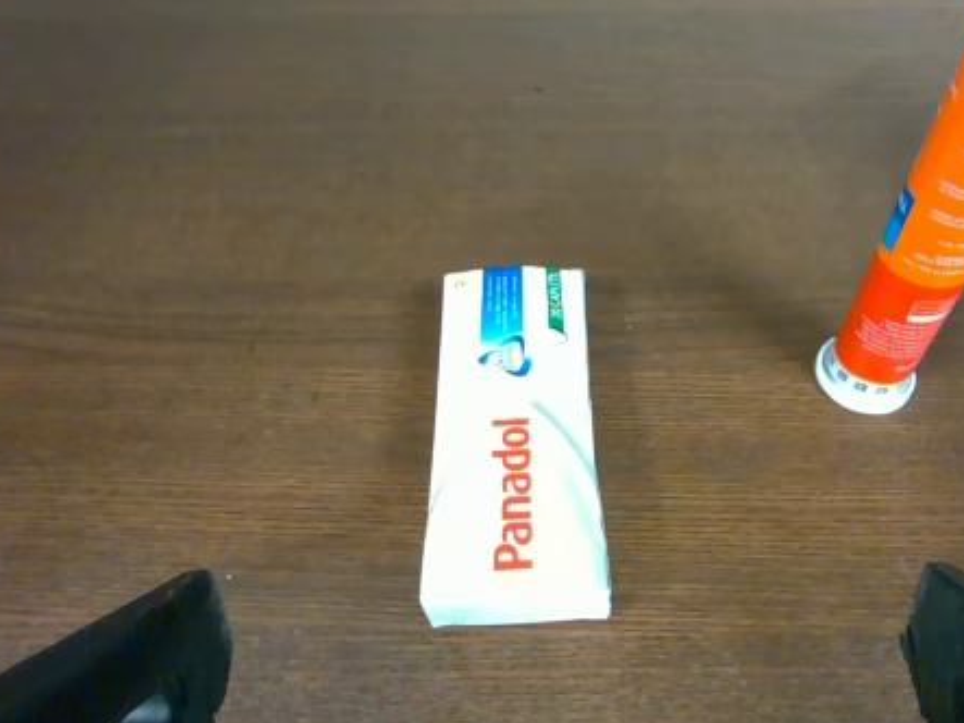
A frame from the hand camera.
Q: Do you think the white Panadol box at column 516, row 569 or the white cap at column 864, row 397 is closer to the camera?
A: the white Panadol box
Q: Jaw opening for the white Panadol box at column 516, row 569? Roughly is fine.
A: 5 centimeters
